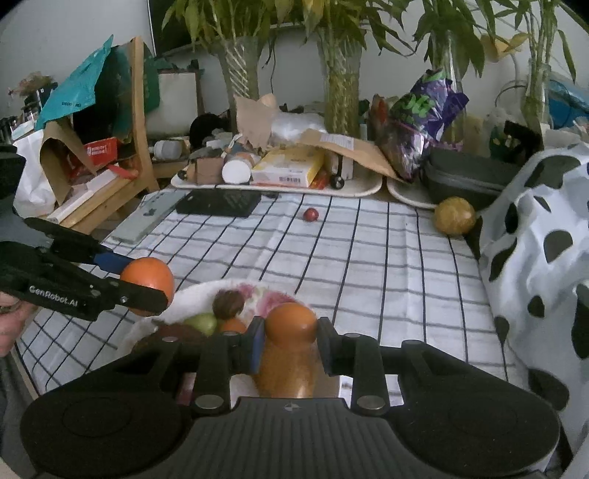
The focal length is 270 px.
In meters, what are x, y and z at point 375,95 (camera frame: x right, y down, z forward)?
(0.281, -0.537, 0.778)

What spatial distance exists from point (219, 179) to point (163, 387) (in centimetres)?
48.2

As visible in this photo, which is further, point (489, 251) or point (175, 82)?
point (175, 82)

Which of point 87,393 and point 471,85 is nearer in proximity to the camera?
point 87,393

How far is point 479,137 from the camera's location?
46.5 cm

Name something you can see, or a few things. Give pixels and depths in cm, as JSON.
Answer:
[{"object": "smaller orange", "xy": [292, 324], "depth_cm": 13.7}]

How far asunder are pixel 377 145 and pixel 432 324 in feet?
1.223

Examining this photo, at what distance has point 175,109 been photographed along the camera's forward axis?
887mm

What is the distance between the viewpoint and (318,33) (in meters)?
0.396

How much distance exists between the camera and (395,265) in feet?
1.038

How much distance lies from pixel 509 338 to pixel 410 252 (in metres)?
0.168

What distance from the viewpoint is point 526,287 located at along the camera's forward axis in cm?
21.6

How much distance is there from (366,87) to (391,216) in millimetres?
731

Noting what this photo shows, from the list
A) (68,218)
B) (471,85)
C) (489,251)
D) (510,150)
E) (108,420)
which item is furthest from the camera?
(471,85)

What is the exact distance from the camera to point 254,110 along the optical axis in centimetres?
50.6

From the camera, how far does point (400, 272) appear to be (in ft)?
1.002

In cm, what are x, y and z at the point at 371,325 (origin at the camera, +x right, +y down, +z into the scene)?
(7.8, 6.7, 25.5)

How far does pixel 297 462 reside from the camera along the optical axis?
38 millimetres
